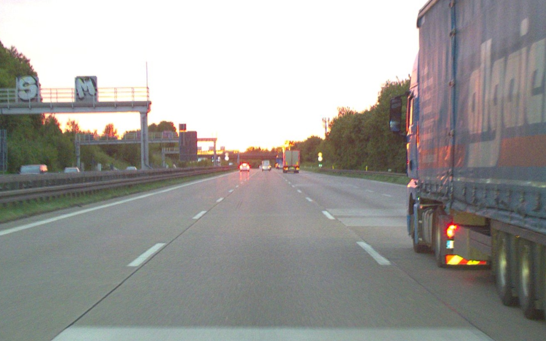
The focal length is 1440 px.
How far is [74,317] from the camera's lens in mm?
13851

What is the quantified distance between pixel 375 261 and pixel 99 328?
9421mm

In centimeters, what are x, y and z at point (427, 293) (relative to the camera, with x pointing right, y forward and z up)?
(177, 1648, -140)

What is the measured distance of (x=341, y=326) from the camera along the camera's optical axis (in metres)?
13.1

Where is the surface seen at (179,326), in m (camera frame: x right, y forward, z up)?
(-0.84, 12.97, -1.40)

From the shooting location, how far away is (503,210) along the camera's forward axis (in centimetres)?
1593

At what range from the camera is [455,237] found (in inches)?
811

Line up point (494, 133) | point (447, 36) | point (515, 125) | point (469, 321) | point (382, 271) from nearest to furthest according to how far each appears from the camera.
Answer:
point (469, 321) → point (515, 125) → point (494, 133) → point (382, 271) → point (447, 36)

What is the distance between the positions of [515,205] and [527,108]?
45.8 inches

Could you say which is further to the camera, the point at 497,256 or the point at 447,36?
the point at 447,36

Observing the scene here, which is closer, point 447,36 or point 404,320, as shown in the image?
point 404,320

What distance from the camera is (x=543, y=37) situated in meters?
13.6

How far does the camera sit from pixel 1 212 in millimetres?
37150

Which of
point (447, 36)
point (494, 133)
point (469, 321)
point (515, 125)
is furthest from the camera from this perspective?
point (447, 36)

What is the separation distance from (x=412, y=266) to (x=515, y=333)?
813 cm

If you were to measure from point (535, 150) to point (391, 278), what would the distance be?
17.2 feet

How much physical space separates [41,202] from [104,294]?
93.3 feet

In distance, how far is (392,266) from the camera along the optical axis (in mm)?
20792

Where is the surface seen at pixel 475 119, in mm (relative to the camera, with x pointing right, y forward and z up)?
(2518, 17887, 637)

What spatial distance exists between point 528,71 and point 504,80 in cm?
172

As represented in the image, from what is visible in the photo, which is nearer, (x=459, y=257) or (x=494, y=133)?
(x=494, y=133)

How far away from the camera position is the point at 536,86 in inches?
544

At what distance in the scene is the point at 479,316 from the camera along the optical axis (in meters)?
14.2
